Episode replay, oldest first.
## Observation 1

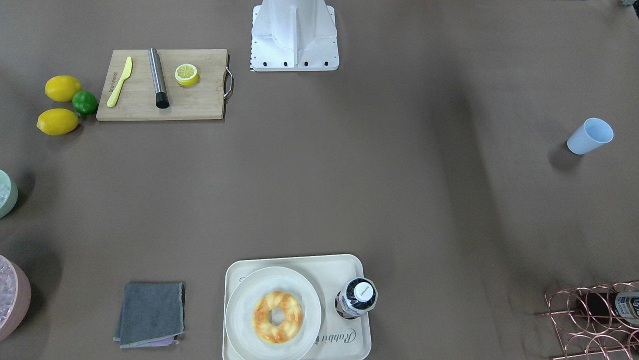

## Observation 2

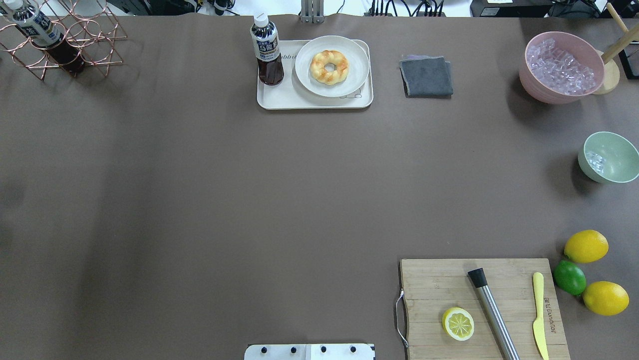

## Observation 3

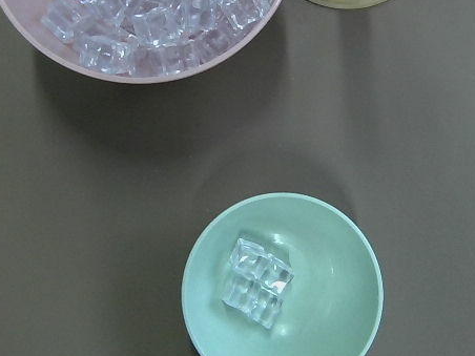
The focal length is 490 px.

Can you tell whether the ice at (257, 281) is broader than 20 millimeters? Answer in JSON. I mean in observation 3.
{"estimate": true}
